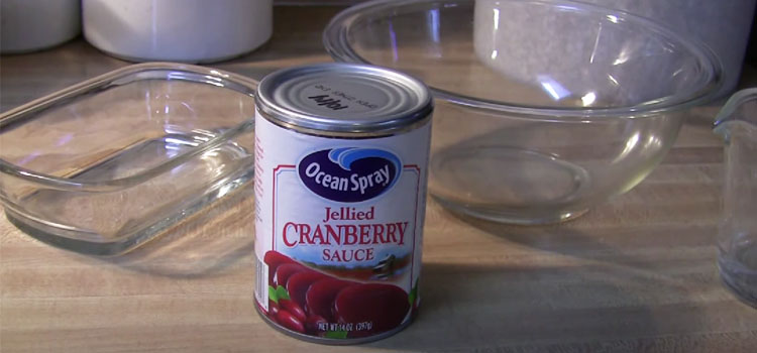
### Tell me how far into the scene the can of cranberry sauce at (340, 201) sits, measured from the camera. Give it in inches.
23.7

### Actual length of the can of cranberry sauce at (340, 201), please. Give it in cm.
12.4

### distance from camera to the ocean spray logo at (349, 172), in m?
0.593

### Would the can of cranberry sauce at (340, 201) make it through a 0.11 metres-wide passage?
Yep

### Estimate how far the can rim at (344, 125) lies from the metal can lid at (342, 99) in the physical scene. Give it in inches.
1.2

